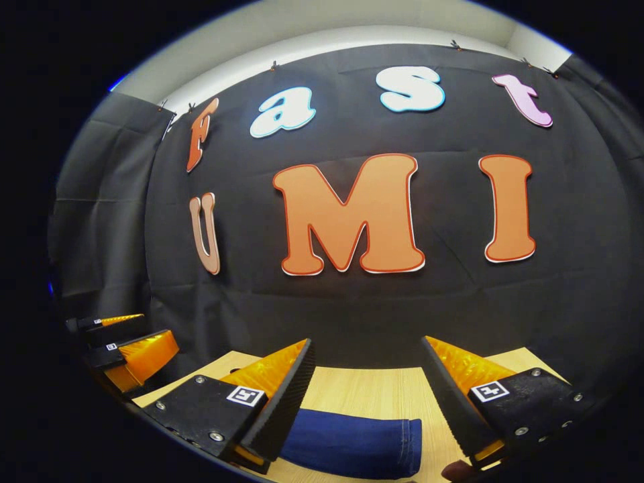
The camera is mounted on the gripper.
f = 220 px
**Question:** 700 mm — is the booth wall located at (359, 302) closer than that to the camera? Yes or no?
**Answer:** yes

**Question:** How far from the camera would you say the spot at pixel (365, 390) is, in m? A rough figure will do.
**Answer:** 0.47 m

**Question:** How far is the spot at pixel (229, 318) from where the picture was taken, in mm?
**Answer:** 687 mm

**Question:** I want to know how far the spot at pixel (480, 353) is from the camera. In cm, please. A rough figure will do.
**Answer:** 45 cm

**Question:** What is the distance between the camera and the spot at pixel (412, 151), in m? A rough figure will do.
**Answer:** 0.45 m

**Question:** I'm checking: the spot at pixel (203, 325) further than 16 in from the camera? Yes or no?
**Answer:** yes

